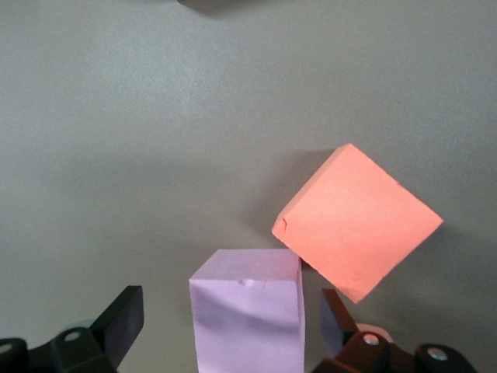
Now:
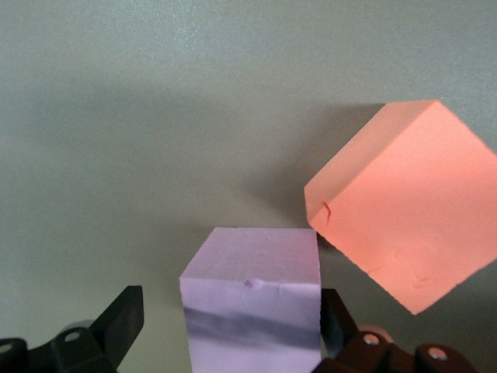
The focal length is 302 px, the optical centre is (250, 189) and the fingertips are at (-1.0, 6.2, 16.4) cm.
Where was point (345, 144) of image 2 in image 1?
[308, 180]
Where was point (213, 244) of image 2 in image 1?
[216, 259]
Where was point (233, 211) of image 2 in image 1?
[227, 236]
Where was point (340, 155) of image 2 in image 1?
[303, 187]
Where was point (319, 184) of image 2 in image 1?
[285, 208]
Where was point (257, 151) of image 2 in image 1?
[242, 187]
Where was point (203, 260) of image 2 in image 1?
[208, 269]
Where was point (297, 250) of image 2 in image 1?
[281, 262]
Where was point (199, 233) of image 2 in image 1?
[205, 254]
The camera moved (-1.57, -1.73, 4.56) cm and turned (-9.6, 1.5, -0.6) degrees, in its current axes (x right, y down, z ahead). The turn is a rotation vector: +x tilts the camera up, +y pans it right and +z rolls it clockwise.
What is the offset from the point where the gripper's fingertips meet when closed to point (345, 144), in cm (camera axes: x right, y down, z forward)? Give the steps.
Match in image 1: (308, 180)
Lens distortion: small
Corrected for the turn = (308, 180) rotated by (9.6, -1.5, 0.6) degrees = (301, 129)
Disparity in x = 301 - 345 = -44 px
Pixels from centre = 301 - 250 = 51 px
Depth = (focal length × move right - pixels from centre × move ahead) / disparity = (302 × (-1.57) - 51 × 4.56) / (-44) = (-474.14 - 232.56) / (-44) = -706.7 / (-44) = 16.1 cm
Right of the camera = (x - centre x) × depth / focal length = (345 - 250) × 16.1 / 302 = 5.1 cm
Down from the camera = (y - centre y) × depth / focal length = (144 - 189) × 16.1 / 302 = -2.4 cm
From the fingertips = (right, down, depth) - fingertips = (5.1, -2.4, 16.1) - (-1.0, 6.2, 16.4) = (6.1, -8.6, -0.3) cm
Between the fingers? no
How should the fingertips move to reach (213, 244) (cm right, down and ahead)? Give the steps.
Match in image 1: (216, 259)
Lens distortion: small
Corrected for the turn = (216, 259) rotated by (9.6, -1.5, 0.6) degrees = (208, 207)
Disparity in y = 207 - 244 = -37 px
Pixels from centre = 207 - 189 = 18 px
Depth = (focal length × move down - pixels from centre × move ahead) / disparity = (302 × (-1.73) - 18 × 4.56) / (-37) = (-522.46 - 82.08) / (-37) = -604.54 / (-37) = 16.3 cm
Right of the camera = (x - centre x) × depth / focal length = (213 - 250) × 16.3 / 302 = -2.0 cm
Down from the camera = (y - centre y) × depth / focal length = (244 - 189) × 16.3 / 302 = 3.0 cm
From the fingertips = (right, down, depth) - fingertips = (-2.0, 3.0, 16.3) - (-1.0, 6.2, 16.4) = (-1.0, -3.2, -0.1) cm
Between the fingers? no
